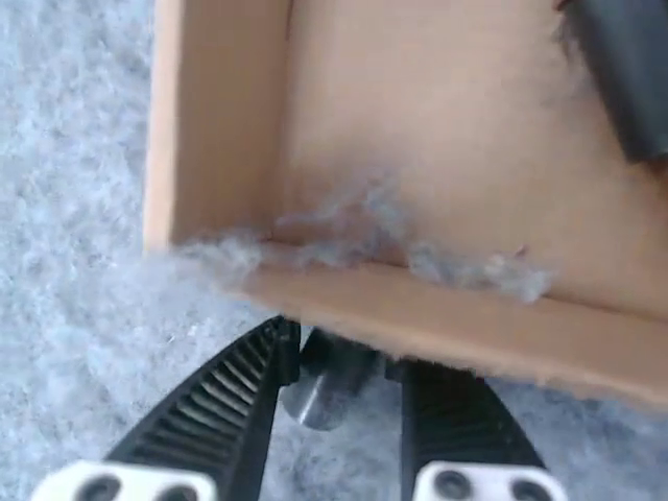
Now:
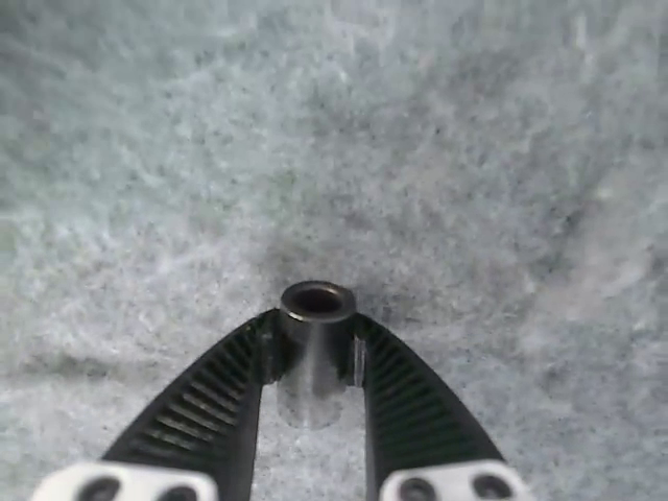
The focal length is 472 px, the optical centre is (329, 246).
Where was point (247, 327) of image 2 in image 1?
on the gripper
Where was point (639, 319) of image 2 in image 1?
out of view
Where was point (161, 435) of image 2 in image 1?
on the gripper
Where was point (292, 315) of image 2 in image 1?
moved
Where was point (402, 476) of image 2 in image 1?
on the gripper
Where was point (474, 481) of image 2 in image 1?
on the gripper
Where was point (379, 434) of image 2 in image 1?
on the gripper
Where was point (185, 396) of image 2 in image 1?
on the gripper
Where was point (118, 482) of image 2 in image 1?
on the gripper
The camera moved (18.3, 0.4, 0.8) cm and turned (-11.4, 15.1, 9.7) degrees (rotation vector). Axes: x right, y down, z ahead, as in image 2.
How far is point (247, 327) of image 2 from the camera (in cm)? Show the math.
Same point in image 1: it moves with the camera, so can't triangulate
Depth ≈ 11.4 cm
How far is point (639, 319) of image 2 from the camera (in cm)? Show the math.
Same point in image 1: out of view, so can't triangulate
Depth ≈ 12.0 cm
